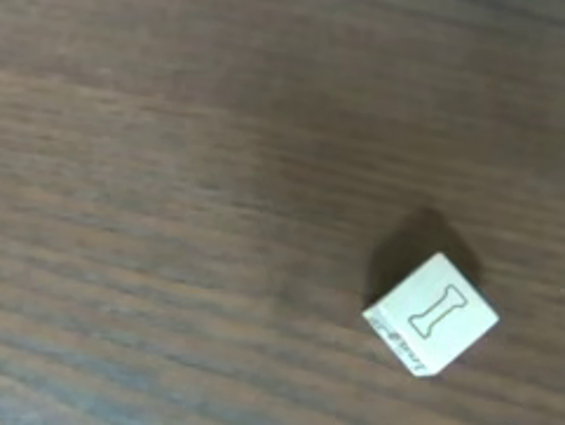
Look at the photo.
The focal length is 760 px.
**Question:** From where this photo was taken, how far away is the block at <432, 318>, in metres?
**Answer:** I'd say 0.256 metres.

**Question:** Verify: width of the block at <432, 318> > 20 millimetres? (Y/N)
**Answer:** Y

